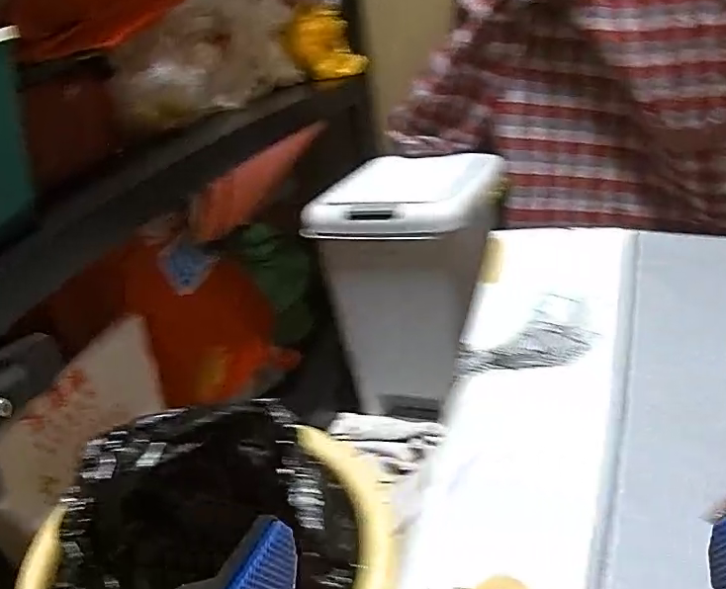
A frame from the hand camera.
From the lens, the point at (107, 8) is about 0.504 m away.
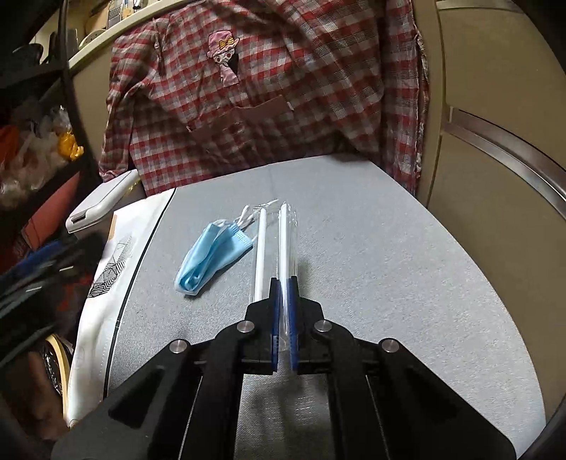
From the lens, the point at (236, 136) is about 0.486 m away.
